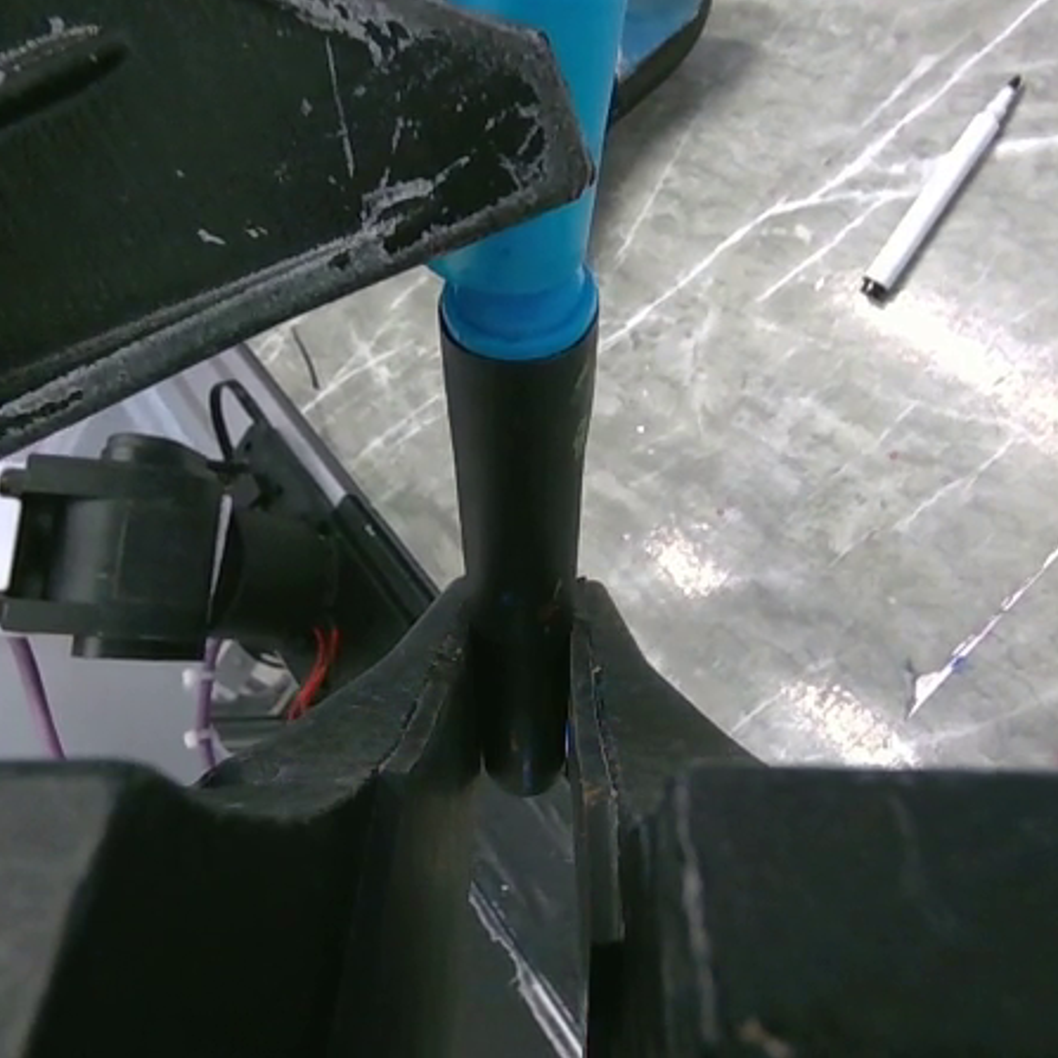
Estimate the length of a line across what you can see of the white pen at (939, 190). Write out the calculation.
True span ≈ 8.8 cm
Opposite edges: (869, 294), (1018, 75)
Span in pixels = √((1018 - 869)² + (294 - 75)²) = 265 px
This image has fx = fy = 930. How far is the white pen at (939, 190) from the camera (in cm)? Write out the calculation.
Distance from the camera = focal length · true span / span in pixels = 930 · 8.8 / 265 = 30.9 cm
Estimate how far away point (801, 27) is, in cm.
37.5
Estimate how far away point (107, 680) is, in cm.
56.6
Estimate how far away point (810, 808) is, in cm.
3.3
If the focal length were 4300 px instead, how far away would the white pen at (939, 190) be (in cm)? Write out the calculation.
Distance from the camera = focal length · true span / span in pixels = 4300 · 8.8 / 265 = 142.8 cm
